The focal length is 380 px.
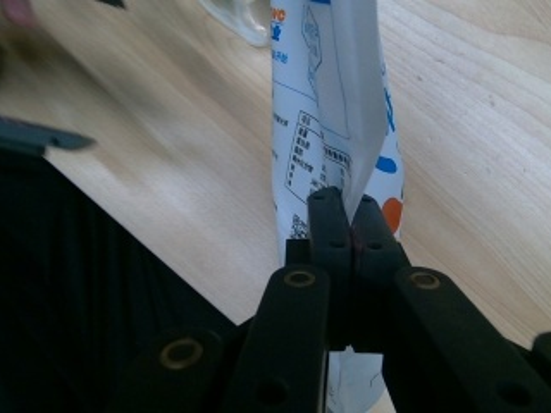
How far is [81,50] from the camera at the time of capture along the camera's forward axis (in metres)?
0.254

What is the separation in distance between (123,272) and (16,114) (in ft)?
0.466

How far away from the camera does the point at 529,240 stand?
0.221m

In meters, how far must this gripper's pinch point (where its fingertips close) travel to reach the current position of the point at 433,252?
0.146

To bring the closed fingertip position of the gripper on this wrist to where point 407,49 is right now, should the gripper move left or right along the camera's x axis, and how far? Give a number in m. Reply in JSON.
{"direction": "right", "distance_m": 0.063}

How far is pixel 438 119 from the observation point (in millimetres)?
225

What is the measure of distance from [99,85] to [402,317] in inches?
9.97

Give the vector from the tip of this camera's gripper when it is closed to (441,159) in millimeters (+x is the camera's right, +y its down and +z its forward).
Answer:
(85, -36, 115)

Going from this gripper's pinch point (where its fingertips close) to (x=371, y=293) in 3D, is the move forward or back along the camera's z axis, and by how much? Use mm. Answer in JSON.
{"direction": "back", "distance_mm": 32}

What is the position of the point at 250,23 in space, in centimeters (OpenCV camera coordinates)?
(-1.5, -11.6, 23.8)

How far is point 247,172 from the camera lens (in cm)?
24.3

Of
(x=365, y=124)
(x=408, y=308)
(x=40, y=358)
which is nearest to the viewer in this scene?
(x=408, y=308)

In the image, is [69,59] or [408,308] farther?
[69,59]

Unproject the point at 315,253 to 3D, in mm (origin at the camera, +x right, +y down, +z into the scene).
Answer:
(9, 10, 80)

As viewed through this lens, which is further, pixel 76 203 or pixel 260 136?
pixel 76 203

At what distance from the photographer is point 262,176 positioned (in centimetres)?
24.2

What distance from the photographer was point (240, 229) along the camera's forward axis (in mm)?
246

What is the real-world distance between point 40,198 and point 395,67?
283 millimetres

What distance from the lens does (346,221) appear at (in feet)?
0.308

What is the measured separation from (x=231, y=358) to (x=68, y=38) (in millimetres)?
269

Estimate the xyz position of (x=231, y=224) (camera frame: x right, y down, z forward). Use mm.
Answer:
(-28, 12, 247)

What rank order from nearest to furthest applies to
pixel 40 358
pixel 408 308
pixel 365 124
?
pixel 408 308 < pixel 365 124 < pixel 40 358

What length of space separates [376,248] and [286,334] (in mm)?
33

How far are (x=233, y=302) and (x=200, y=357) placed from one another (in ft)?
0.648

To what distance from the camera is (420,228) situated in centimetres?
23.0

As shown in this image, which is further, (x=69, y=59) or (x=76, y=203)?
(x=76, y=203)

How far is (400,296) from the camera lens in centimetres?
6.8
